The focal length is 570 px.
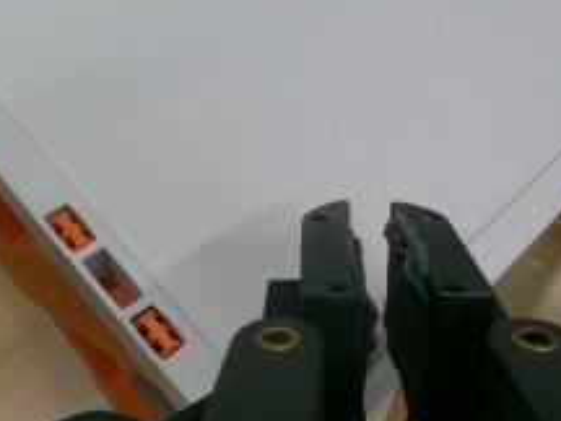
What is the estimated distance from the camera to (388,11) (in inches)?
6.15

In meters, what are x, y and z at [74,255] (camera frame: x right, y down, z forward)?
(-0.038, 0.008, 0.105)

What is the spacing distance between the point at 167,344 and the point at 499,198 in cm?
7.6

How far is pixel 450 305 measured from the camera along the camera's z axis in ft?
0.225

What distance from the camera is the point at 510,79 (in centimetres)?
15.0

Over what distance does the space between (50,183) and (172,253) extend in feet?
0.091

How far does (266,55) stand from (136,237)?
0.155 ft

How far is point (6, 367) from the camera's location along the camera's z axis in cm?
25.7

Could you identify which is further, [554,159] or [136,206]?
[554,159]

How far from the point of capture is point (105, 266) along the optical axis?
0.108 metres

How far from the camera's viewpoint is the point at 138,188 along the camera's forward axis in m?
0.114

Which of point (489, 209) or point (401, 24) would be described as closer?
point (489, 209)

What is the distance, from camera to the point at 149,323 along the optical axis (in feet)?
0.314

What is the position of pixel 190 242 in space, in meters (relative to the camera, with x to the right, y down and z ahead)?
(-0.017, 0.006, 0.107)

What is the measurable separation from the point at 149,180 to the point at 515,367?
0.076 metres

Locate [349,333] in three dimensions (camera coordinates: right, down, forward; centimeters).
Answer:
(0.9, 1.6, 7.1)

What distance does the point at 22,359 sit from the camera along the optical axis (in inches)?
10.22

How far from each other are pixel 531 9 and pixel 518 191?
0.241 feet

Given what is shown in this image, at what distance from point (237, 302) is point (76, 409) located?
0.617 ft

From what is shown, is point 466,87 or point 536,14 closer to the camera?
point 466,87

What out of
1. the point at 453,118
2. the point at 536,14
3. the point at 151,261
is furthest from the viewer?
the point at 536,14

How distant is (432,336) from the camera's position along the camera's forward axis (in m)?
0.070

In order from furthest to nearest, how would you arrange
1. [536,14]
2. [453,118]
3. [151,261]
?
[536,14]
[453,118]
[151,261]
